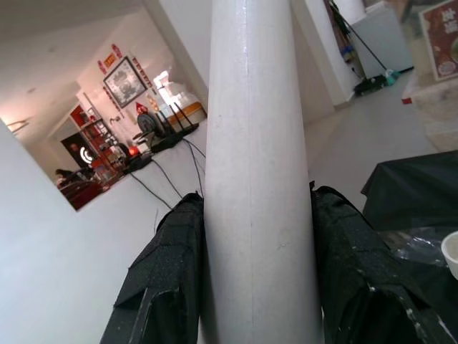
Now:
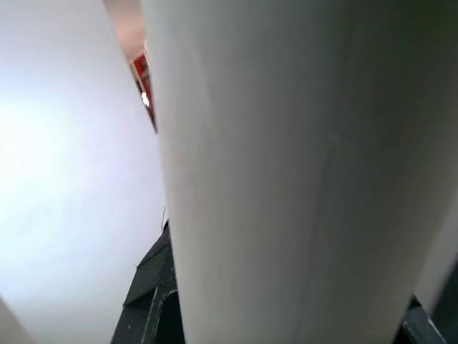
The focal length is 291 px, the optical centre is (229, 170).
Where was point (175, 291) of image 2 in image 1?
on the gripper
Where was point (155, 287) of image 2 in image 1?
on the gripper
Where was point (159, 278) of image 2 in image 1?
on the gripper
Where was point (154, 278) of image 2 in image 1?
on the gripper
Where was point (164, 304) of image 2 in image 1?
on the gripper
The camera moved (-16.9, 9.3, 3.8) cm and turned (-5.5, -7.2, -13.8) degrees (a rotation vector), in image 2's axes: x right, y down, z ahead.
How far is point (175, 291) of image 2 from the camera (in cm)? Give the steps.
Same point in image 1: it moves with the camera, so can't triangulate
Estimated depth ≈ 7.0 cm
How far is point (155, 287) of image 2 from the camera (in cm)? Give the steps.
Same point in image 1: it moves with the camera, so can't triangulate
Estimated depth ≈ 6.5 cm
